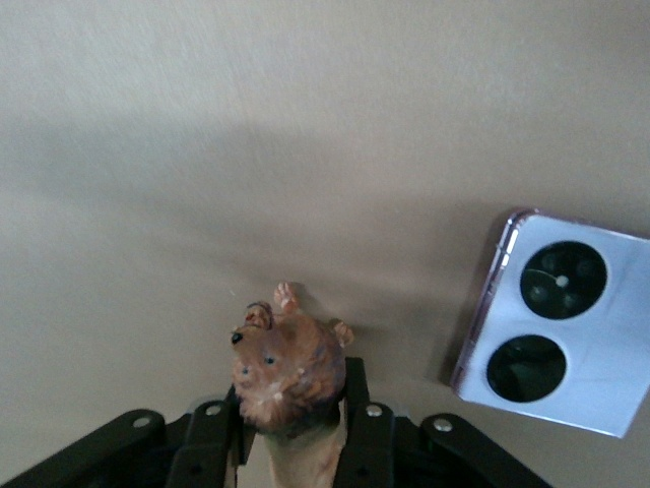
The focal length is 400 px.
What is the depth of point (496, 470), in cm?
9.3
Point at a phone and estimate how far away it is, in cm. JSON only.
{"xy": [556, 348], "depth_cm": 15.7}
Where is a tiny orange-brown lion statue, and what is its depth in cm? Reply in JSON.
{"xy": [289, 358], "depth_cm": 11.3}
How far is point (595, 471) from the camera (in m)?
0.188
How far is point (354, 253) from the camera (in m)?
0.171
